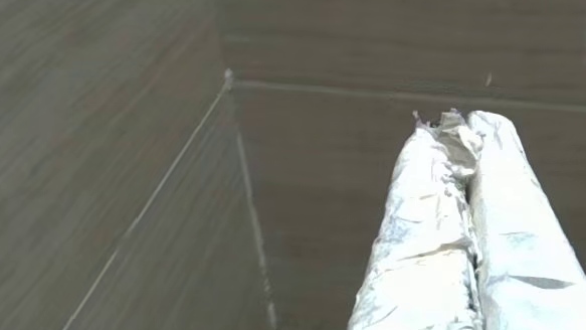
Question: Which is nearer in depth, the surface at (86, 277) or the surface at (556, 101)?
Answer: the surface at (86, 277)

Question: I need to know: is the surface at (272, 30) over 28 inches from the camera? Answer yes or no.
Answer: no

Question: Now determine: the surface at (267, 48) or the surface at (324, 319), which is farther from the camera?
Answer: the surface at (324, 319)

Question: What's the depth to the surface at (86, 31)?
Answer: 13.3 inches

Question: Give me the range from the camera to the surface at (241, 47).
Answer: 18.6 inches

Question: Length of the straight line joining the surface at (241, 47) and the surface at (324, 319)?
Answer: 11.2 inches

